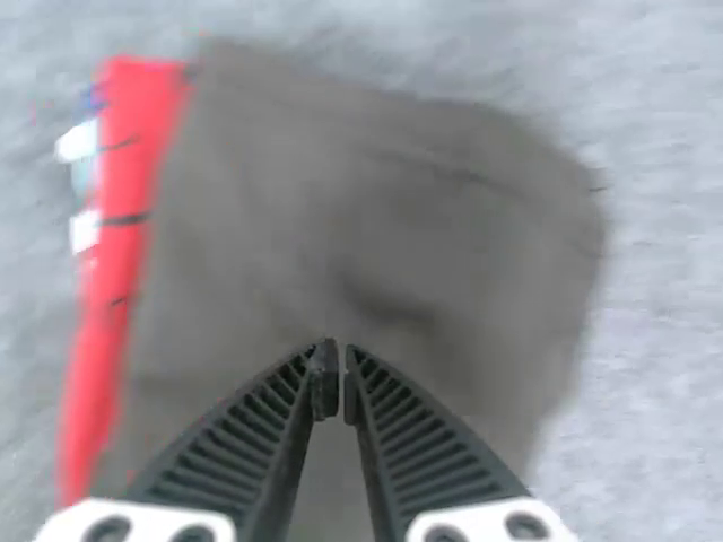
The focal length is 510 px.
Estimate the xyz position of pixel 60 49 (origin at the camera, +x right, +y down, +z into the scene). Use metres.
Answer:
(-0.131, -0.094, 0.214)

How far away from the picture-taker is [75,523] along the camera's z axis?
0.070 m

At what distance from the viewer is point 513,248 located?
267 millimetres

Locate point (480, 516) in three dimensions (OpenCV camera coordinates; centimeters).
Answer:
(1.6, 3.6, 7.5)

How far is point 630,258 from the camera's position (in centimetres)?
30.7

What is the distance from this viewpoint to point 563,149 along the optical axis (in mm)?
289

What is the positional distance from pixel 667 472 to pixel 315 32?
33.5 cm

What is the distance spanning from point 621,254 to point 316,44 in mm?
210

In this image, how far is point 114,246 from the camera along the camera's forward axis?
0.162 m

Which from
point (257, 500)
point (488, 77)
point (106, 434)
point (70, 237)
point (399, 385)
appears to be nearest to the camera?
point (257, 500)

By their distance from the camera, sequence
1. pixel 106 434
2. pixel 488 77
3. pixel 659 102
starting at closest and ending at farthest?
1. pixel 106 434
2. pixel 488 77
3. pixel 659 102

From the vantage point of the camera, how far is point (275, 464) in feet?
0.296

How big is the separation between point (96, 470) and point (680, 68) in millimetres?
361

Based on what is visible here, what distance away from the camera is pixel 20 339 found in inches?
8.52

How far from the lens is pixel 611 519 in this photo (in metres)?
0.315

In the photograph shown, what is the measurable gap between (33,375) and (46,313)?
0.027 meters

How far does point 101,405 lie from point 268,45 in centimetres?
17.1

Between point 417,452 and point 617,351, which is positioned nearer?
point 417,452

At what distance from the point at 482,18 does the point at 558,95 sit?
60 millimetres

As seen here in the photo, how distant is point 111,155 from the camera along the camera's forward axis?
0.536 ft

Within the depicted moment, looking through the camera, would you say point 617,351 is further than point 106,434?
Yes

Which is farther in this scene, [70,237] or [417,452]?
[70,237]

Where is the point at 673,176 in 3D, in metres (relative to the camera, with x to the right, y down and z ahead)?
(0.184, -0.058, 0.312)
